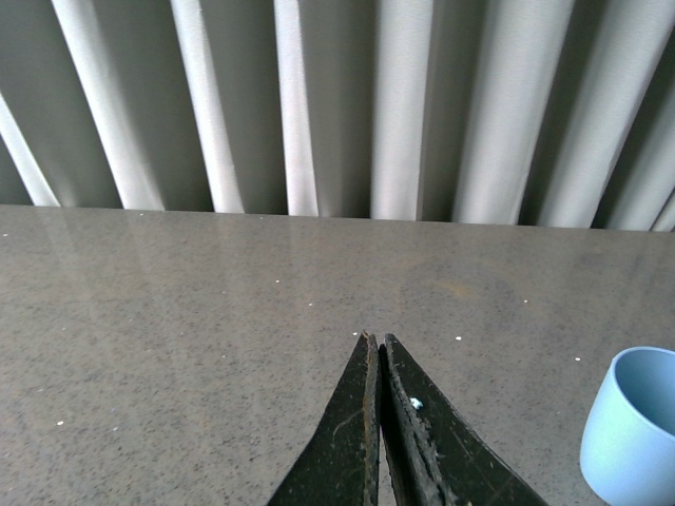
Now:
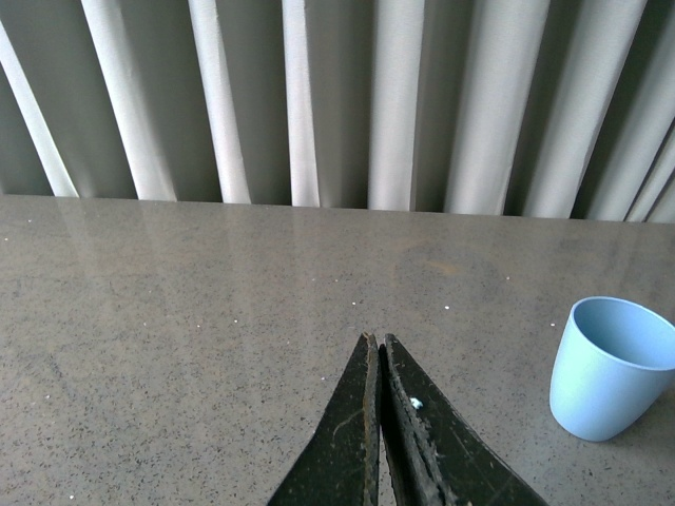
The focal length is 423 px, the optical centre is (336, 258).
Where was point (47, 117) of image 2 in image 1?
[21, 122]
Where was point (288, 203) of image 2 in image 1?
[284, 213]
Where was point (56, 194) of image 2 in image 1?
[35, 203]
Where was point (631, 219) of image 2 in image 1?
[658, 229]
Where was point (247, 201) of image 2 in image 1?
[240, 211]
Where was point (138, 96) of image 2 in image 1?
[118, 99]
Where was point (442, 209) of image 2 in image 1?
[451, 218]
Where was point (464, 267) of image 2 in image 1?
[477, 287]
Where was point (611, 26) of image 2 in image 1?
[646, 17]
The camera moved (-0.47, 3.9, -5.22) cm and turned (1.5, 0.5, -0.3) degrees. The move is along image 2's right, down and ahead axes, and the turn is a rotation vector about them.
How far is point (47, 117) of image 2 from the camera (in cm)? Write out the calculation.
Match in image 1: (21, 122)
Lens distortion: small
Corrected for the turn = (21, 122) rotated by (-1.5, -0.5, 0.3) degrees = (18, 132)
Disparity in x = 18 − 47 = -29 px
Pixels from centre = 18 − 336 = -318 px
Depth = (focal length × move right − pixels from centre × move ahead) / disparity = (423 × (-0.47) − (-318) × (-5.22)) / (-29) = (-198.81 − 1659.96) / (-29) = -1858.77 / (-29) = 64.1 cm
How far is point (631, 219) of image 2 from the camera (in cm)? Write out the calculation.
Match in image 1: (658, 229)
Lens distortion: small
Corrected for the turn = (658, 229) rotated by (-1.5, -0.5, 0.3) degrees = (652, 242)
Disparity in y = 242 − 219 = 23 px
Pixels from centre = 242 − 258 = -16 px
Depth = (focal length × move down − pixels from centre × move ahead) / disparity = (423 × 3.9 − (-16) × (-5.22)) / 23 = (1649.7 − 83.52) / 23 = 1566.18 / 23 = 68.1 cm
